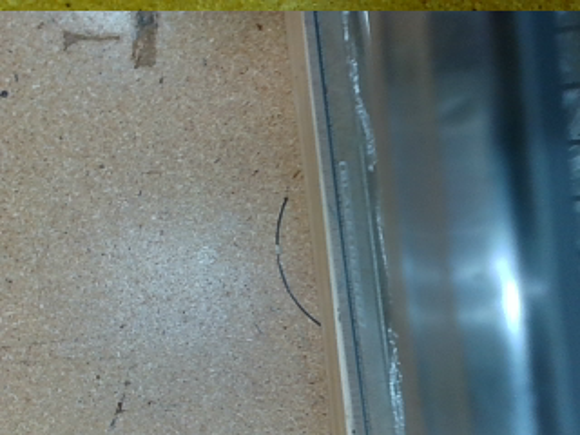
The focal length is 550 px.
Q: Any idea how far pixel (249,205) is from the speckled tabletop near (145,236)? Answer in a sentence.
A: Pixel (249,205) and the speckled tabletop near (145,236) sit about 5.8 centimetres from each other.
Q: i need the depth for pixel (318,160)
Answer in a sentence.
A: In camera coordinates, pixel (318,160) has a depth of 23.4 centimetres.
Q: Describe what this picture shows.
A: A speckled tan board with a few dark marks, including a thin curved line, fills the left side, while a strip-like edge and a blurry, shiny metallic surface run down the right.
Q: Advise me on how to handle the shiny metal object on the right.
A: Grip it gently with clean, soft pads so its smooth surface doesn't get scratched, and watch for sharp edges.
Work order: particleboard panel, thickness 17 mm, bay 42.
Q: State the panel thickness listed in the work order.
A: 17 mm
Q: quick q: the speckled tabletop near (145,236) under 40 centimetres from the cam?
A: yes
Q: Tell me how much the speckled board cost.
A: I can't tell what the board cost from a photo.
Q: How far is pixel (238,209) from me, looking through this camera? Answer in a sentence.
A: Relative to the camera, pixel (238,209) sits at a depth of 30.3 centimetres.
